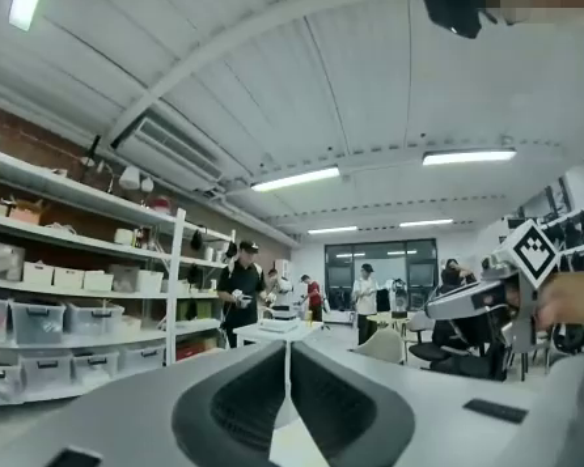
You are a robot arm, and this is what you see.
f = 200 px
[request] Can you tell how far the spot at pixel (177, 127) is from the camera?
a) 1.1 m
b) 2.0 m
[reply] b
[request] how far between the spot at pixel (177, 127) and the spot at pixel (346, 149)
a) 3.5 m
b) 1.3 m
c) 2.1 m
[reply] c
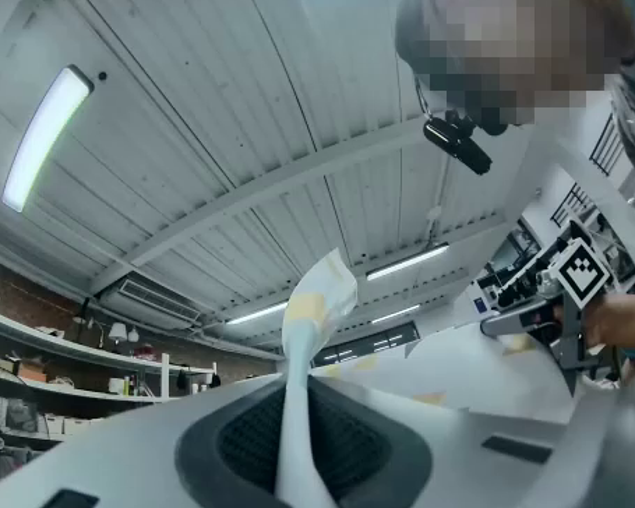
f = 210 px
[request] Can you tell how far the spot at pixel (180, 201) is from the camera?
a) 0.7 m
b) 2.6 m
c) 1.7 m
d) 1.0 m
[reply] c
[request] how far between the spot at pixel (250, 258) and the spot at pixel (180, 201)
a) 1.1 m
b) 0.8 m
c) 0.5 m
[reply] a
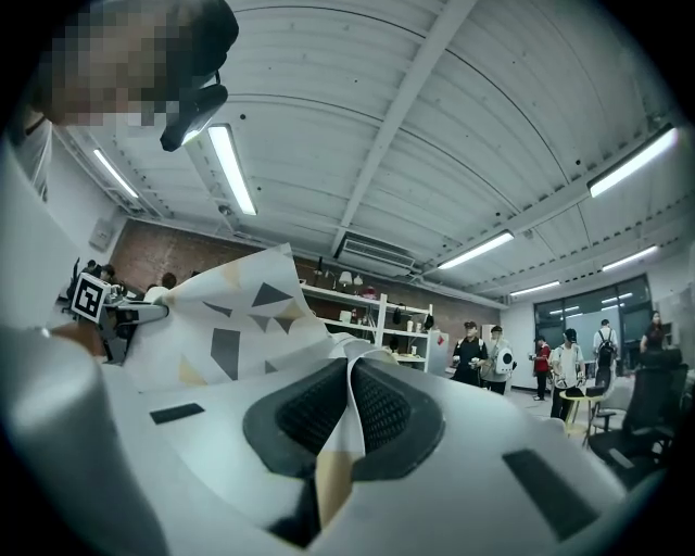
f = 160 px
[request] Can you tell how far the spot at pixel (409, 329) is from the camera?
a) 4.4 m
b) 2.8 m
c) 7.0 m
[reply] b
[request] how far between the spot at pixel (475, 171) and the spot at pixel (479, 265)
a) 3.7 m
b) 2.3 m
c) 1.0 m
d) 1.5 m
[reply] b
